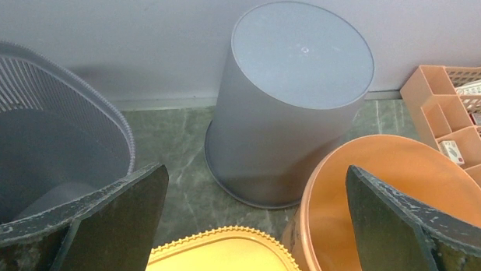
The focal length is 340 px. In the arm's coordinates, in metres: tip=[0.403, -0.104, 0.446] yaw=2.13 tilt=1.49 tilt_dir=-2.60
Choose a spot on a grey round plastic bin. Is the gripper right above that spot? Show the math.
Grey round plastic bin: pixel (298, 68)
Spot straight below the gripper: (228, 253)
Error right in the image ≈ 0.071 m
Error up in the image ≈ 0.233 m
Image right, in the arm's axes = (cos(yaw), sin(yaw)) = (cos(2.13), sin(2.13)) = (-0.531, 0.848)
Image up, in the arm's axes = (-sin(yaw), cos(yaw)) = (-0.848, -0.531)
Move = error right * image right + error up * image up = 0.071 * (-0.531, 0.848) + 0.233 * (-0.848, -0.531) = (-0.235, -0.064) m
Target = tip + move = (0.403, -0.104) + (-0.235, -0.064) = (0.168, -0.168) m
Length of the move = sqrt((-0.235)^2 + (-0.064)^2) = 0.244 m
Lined up (within 0.02 m)? 0.244 >= 0.02, so no
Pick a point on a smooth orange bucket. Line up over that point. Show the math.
Smooth orange bucket: pixel (409, 164)
Spot straight below the gripper: (228, 253)
Error right in the image ≈ 0.235 m
Error up in the image ≈ 0.147 m
Image right, in the arm's axes = (cos(yaw), sin(yaw)) = (cos(2.13), sin(2.13)) = (-0.531, 0.848)
Image up, in the arm's axes = (-sin(yaw), cos(yaw)) = (-0.848, -0.531)
Move = error right * image right + error up * image up = 0.235 * (-0.531, 0.848) + 0.147 * (-0.848, -0.531) = (-0.249, 0.121) m
Target = tip + move = (0.403, -0.104) + (-0.249, 0.121) = (0.154, 0.017) m
Length of the move = sqrt((-0.249)^2 + 0.121^2) = 0.277 m
Lined up to begin with (within 0.02 m)? 0.277 >= 0.02, so no
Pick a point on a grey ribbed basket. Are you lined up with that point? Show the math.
Grey ribbed basket: pixel (37, 144)
Spot straight below the gripper: (228, 253)
Error right in the image ≈ -0.259 m
Error up in the image ≈ 0.169 m
Image right, in the arm's axes = (cos(yaw), sin(yaw)) = (cos(2.13), sin(2.13)) = (-0.531, 0.848)
Image up, in the arm's axes = (-sin(yaw), cos(yaw)) = (-0.848, -0.531)
Move = error right * image right + error up * image up = -0.259 * (-0.531, 0.848) + 0.169 * (-0.848, -0.531) = (-0.006, -0.309) m
Target = tip + move = (0.403, -0.104) + (-0.006, -0.309) = (0.397, -0.413) m
Length of the move = sqrt((-0.006)^2 + (-0.309)^2) = 0.309 m
Lined up (within 0.02 m)? 0.309 >= 0.02, so no
